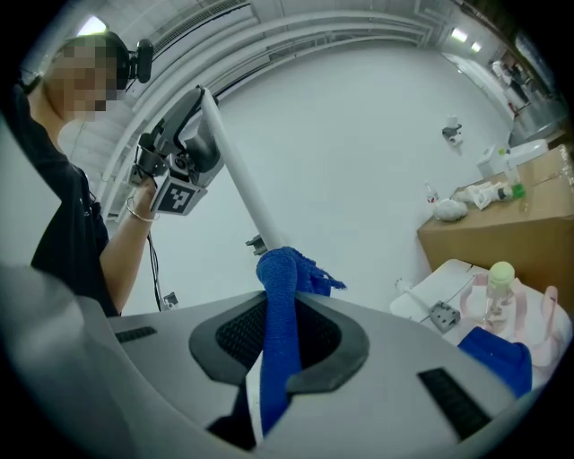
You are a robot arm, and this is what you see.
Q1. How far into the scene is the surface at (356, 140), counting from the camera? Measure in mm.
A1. Approx. 742 millimeters

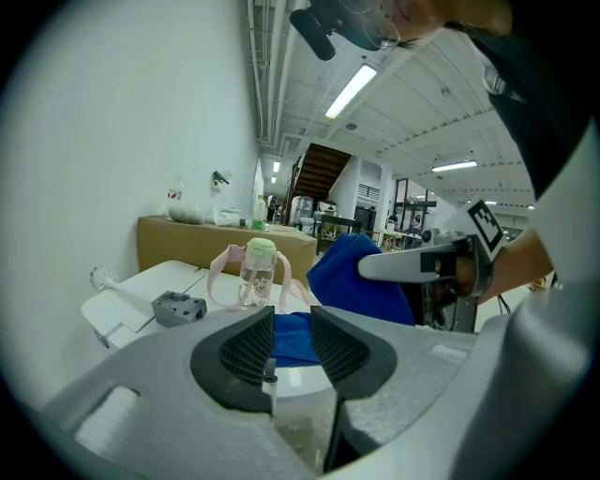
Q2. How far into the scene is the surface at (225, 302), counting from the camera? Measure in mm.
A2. Approx. 345 millimeters

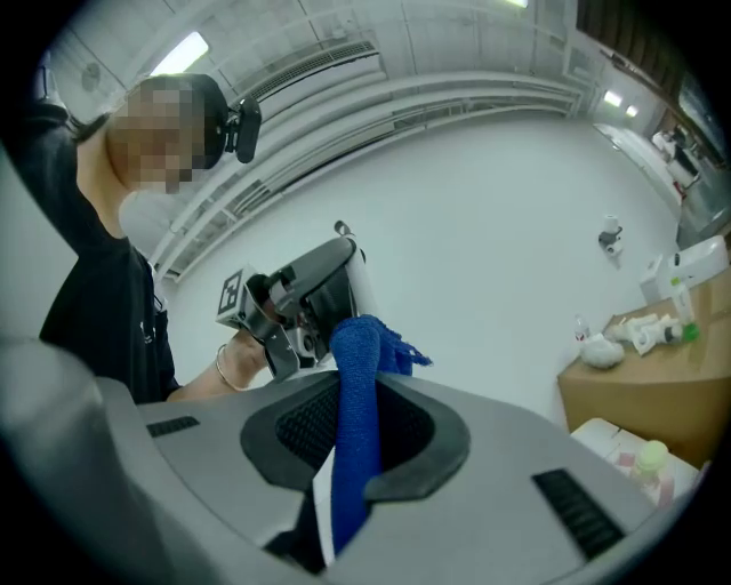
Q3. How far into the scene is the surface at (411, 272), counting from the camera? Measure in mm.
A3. Approx. 849 millimeters

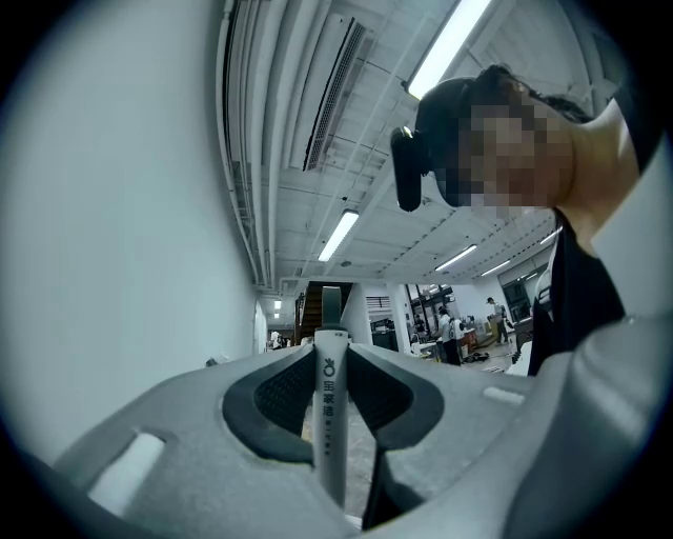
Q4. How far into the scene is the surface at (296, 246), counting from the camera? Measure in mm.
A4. Approx. 2916 millimeters

